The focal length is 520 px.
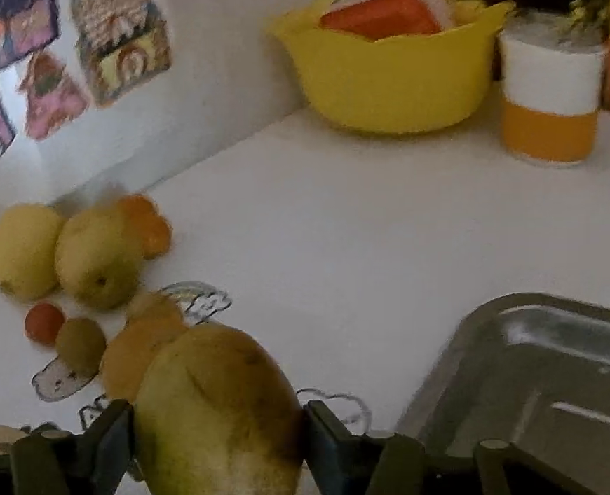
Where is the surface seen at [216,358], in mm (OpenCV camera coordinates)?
(-22, 28, 129)

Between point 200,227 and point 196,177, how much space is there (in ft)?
0.26

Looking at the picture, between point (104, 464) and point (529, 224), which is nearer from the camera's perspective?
point (104, 464)

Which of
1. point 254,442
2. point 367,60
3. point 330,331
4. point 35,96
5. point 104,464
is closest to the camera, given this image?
point 104,464

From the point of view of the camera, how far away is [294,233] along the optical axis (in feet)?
1.10

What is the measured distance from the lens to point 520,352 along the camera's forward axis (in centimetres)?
22.9

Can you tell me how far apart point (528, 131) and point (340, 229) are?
0.565ft

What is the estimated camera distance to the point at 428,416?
19.6 cm

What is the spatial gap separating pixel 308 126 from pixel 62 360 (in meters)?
0.32

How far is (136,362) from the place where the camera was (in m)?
0.20

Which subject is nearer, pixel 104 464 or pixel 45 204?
pixel 104 464

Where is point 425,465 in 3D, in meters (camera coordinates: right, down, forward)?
(0.023, 0.038, 0.087)

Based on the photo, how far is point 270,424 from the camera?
0.12 m

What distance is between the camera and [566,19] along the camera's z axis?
0.31 meters

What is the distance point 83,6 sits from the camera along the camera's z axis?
0.32m

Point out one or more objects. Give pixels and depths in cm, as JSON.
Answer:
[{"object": "mango", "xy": [221, 435], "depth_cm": 11.4}]

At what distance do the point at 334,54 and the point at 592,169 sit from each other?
0.715ft

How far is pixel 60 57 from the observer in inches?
12.20
